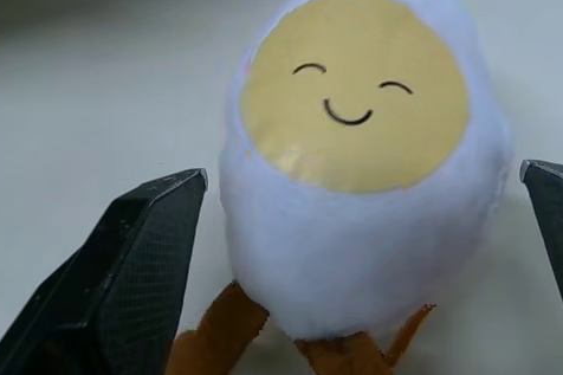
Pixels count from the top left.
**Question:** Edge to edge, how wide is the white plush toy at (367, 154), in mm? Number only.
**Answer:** 63

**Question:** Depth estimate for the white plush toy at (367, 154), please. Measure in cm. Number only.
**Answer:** 8.6

